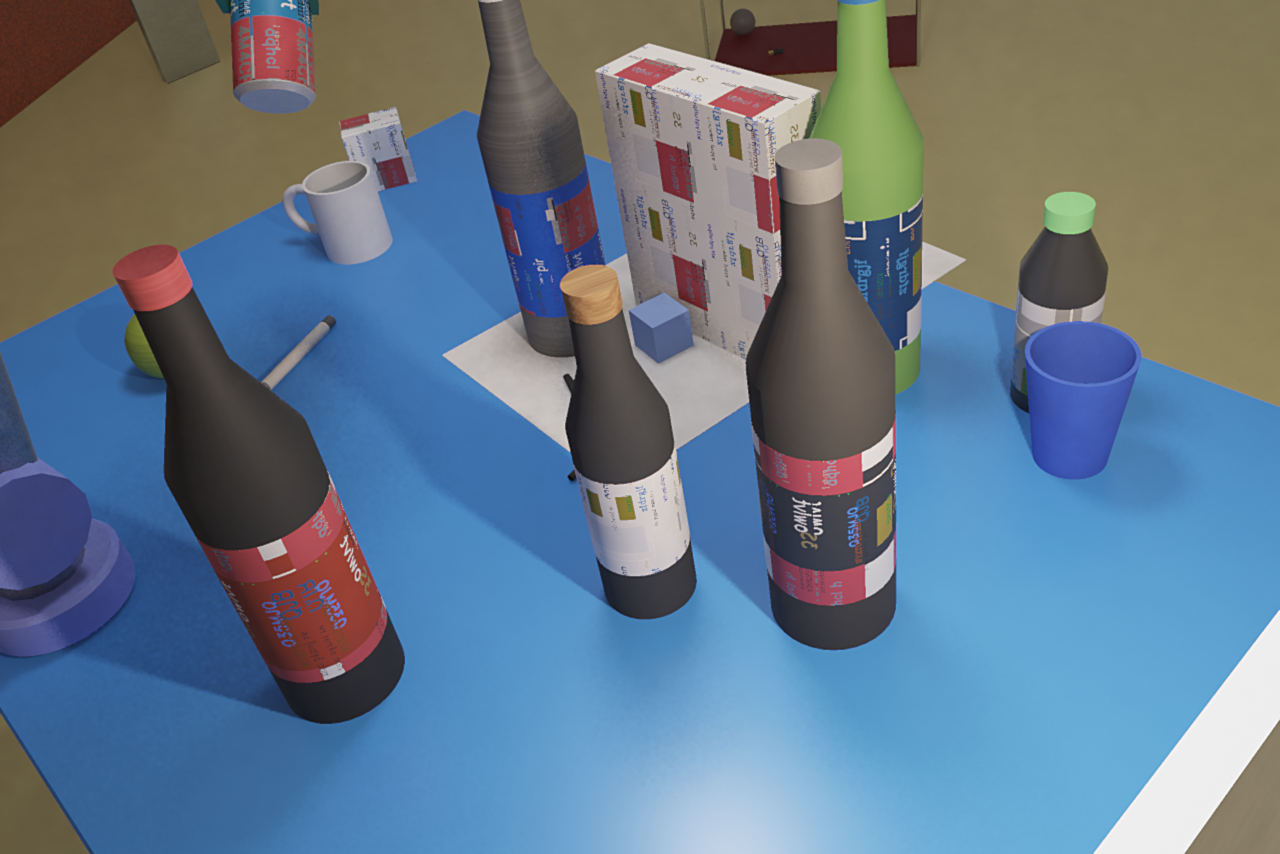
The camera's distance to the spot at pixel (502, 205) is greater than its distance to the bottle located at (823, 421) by 29.9 cm.
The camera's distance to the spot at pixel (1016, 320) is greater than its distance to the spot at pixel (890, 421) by 19.4 cm.
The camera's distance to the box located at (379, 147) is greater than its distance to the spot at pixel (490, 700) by 51.1 cm.
